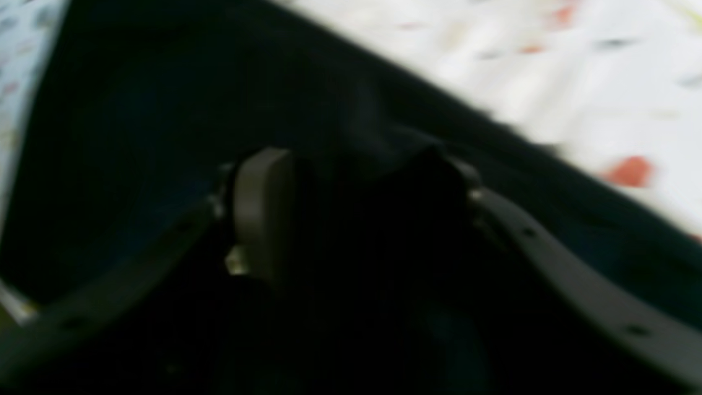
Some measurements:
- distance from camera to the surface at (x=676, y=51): 10.8 centimetres.
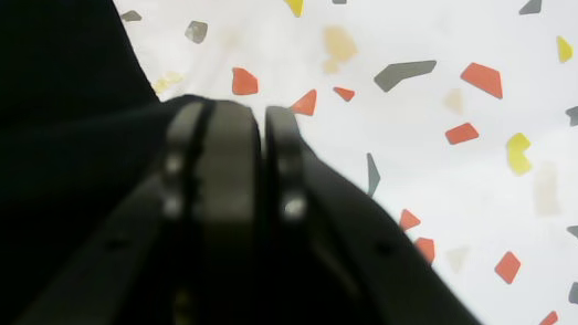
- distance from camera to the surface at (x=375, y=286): 7.6 centimetres.
